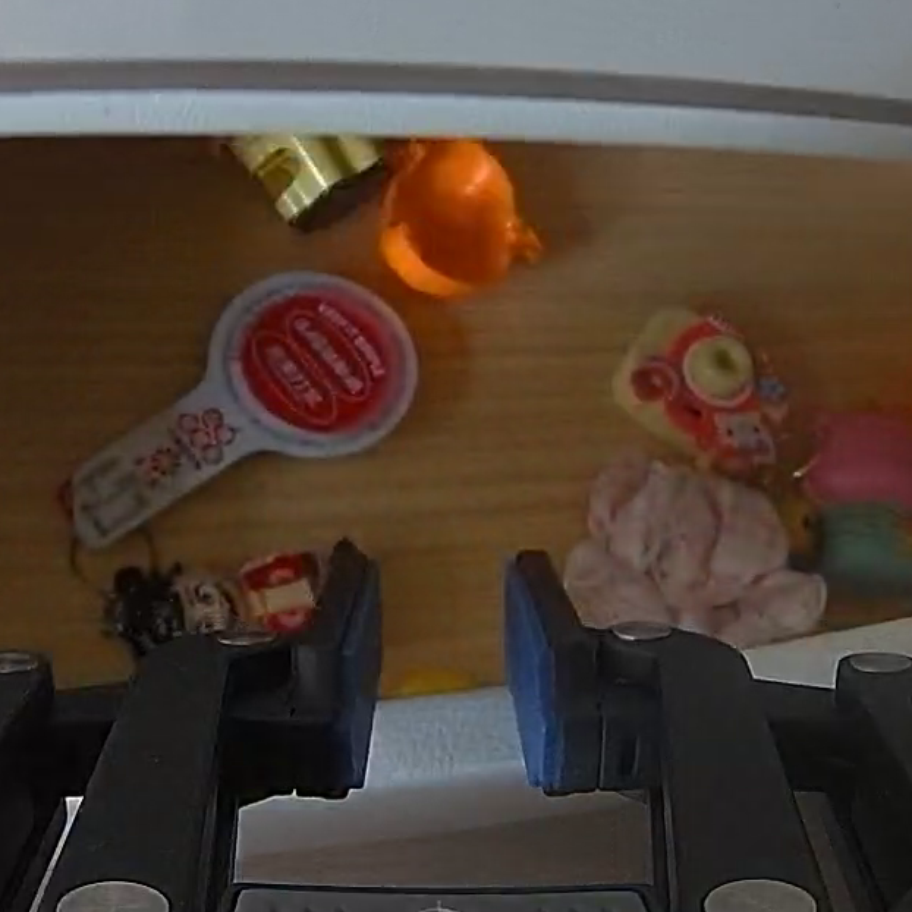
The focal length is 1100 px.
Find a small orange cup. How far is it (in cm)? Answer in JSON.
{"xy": [450, 214], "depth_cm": 33.8}
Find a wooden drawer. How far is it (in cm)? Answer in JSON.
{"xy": [19, 293], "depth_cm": 31.1}
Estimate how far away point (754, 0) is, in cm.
20.7
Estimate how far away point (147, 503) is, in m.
0.295
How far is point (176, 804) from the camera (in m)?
0.071
